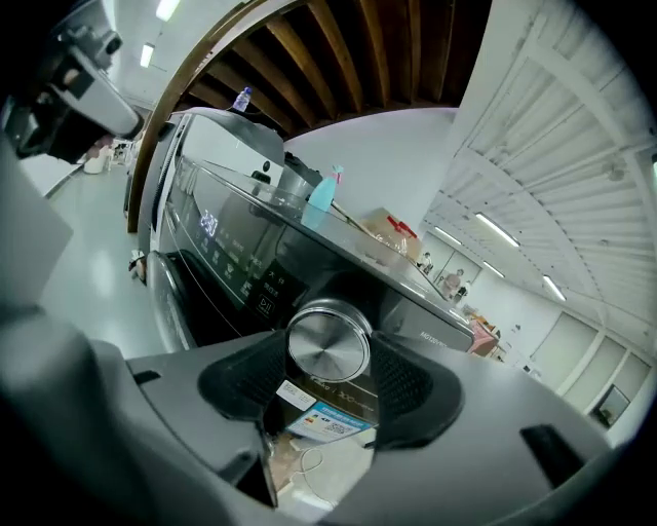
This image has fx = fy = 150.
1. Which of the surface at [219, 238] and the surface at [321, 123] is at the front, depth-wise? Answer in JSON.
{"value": "surface at [219, 238]"}
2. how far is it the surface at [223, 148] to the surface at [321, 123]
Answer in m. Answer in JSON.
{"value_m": 1.50}
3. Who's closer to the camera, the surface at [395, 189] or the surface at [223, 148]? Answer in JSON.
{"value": "surface at [223, 148]"}
